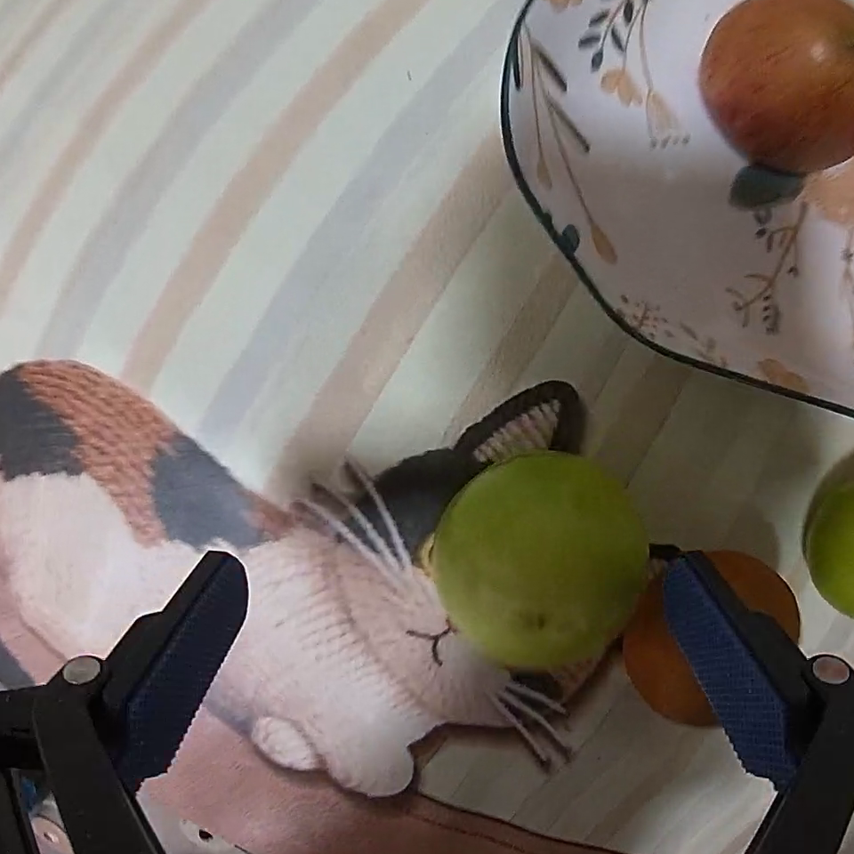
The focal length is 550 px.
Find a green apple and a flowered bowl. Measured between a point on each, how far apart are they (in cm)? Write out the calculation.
Green apple: pixel (539, 557), depth ≈ 11.0 cm
Flowered bowl: pixel (806, 300), depth ≈ 16.1 cm
Offset across the image ≈ 12.6 cm
Depth offset = 16.1 - 11.0 = 5.1 cm
Straight-line distance = √(offset across the image² + depth offset²) = √(12.6² + 5.1²) = 13.6 cm
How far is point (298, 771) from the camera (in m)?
0.16
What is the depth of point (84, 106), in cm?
15.4
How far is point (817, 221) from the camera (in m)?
0.16
